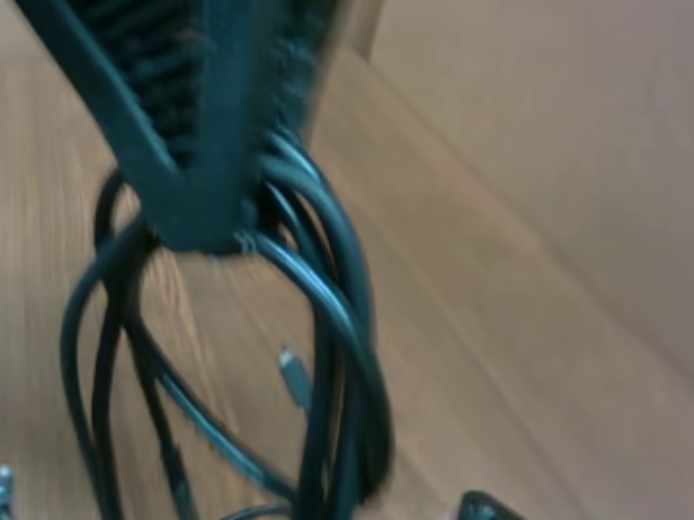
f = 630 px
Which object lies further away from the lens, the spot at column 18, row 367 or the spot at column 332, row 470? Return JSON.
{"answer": "spot at column 18, row 367"}
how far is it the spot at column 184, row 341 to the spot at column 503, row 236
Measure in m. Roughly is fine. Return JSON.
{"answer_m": 0.36}
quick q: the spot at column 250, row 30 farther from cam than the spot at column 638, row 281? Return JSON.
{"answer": false}
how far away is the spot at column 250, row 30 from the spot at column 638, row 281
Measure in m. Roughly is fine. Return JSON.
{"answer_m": 0.58}
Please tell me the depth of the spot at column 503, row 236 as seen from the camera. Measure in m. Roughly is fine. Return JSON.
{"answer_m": 0.69}
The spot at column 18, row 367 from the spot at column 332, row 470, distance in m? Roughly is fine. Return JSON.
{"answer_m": 0.41}
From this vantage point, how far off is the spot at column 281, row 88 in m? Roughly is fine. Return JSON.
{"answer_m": 0.11}
